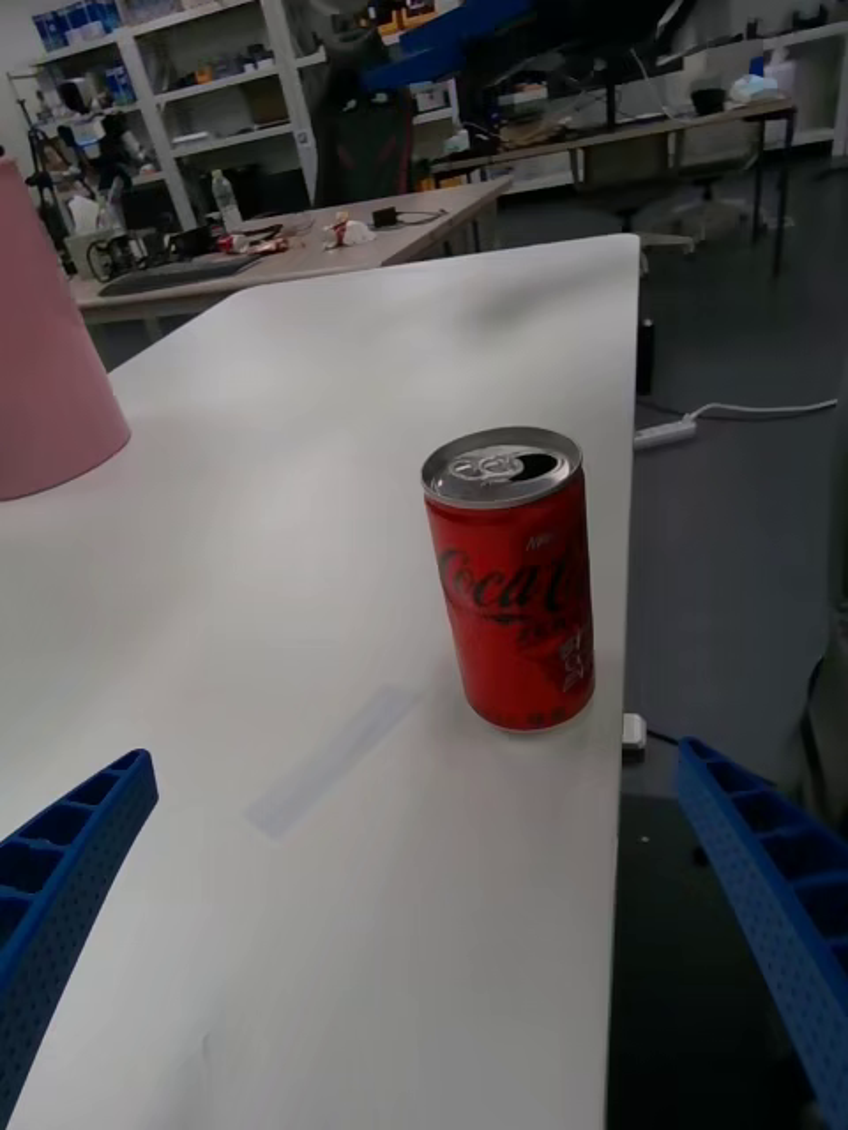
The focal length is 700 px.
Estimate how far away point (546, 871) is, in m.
0.218
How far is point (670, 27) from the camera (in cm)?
58.2
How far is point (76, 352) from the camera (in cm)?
55.4
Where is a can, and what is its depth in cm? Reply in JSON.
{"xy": [511, 539], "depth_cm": 21.2}
